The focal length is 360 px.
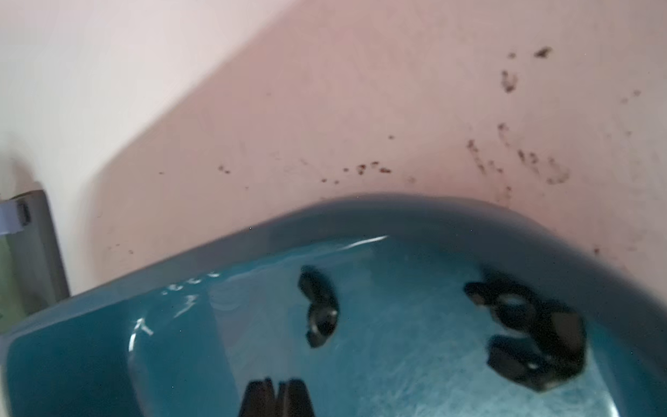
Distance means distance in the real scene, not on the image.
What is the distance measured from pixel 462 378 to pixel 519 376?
1.7 centimetres

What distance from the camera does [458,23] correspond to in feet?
0.356

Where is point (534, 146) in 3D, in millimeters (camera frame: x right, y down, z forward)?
(53, -16, 107)

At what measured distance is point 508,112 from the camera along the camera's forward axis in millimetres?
108

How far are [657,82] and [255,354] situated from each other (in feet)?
0.527

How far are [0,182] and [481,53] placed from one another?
14.04 inches

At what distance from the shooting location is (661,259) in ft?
0.331

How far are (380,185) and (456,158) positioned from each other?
0.082 ft

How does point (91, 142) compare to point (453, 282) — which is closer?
point (453, 282)

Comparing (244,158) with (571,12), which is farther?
(244,158)

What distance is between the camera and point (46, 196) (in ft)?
0.770

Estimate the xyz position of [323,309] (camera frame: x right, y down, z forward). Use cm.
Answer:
(-0.5, 3.6, 14.1)

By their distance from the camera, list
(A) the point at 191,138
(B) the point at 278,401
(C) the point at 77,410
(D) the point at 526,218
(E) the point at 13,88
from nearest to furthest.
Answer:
1. (B) the point at 278,401
2. (D) the point at 526,218
3. (A) the point at 191,138
4. (C) the point at 77,410
5. (E) the point at 13,88

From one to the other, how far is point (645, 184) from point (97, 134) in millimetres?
237

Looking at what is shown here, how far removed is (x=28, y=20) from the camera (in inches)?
8.07

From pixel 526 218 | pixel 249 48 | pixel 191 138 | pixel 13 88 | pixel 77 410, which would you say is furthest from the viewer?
pixel 13 88

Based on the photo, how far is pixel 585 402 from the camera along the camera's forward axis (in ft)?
0.369

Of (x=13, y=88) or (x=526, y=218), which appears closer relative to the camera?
(x=526, y=218)

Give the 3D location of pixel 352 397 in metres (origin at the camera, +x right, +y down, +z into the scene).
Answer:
(0.006, 0.069, 0.148)

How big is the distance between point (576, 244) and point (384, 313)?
60 mm

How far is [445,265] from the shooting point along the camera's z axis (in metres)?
0.121

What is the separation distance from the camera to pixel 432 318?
12.7cm

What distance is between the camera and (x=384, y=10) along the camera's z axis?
116mm
